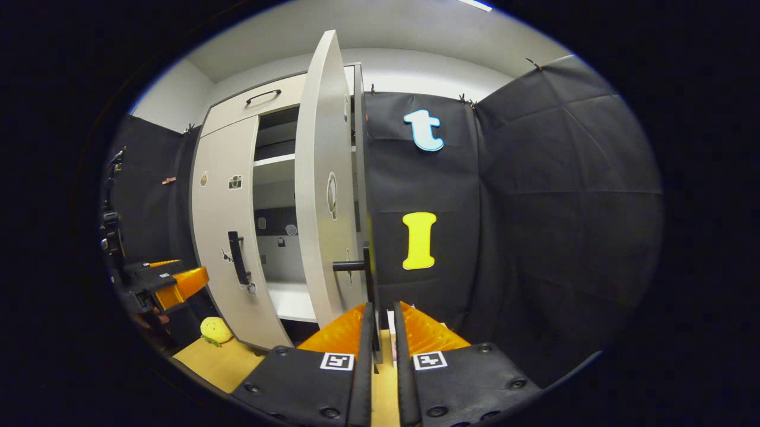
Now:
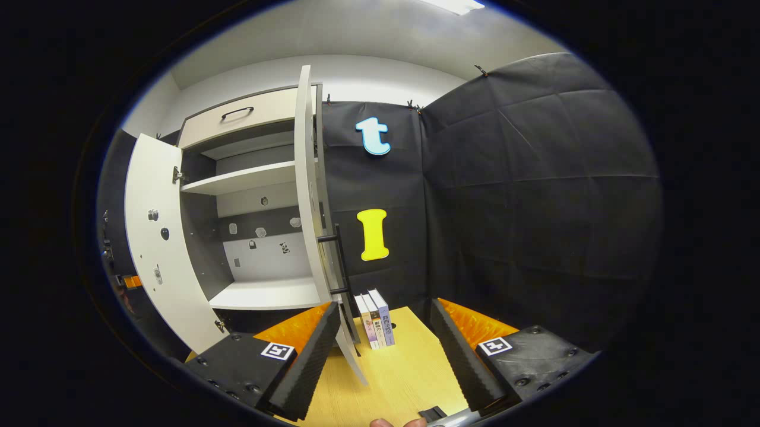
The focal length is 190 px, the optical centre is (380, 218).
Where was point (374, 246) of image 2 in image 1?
[419, 254]
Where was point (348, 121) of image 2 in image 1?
[396, 113]
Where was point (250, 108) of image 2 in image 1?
[277, 91]
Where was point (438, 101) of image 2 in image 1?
[493, 95]
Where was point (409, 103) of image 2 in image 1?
[462, 97]
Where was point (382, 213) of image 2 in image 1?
[431, 218]
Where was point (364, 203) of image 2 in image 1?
[412, 204]
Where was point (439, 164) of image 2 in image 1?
[498, 165]
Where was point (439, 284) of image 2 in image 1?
[483, 301]
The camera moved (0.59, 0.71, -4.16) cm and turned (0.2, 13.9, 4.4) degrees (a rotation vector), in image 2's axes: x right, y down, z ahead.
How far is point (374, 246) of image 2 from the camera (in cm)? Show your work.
Same point in image 1: (419, 254)
Lens distortion: small
With the camera's turn undone = (419, 254) rotated by (-0.2, -13.9, -4.4) degrees = (375, 253)
Shift in y = 253 - 246 = 7 px, too small to triangulate
Depth by eye: about 36.5 cm
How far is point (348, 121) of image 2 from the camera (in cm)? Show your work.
Same point in image 1: (396, 113)
Lens distortion: too large to triangulate
Depth by eye: about 34.4 cm
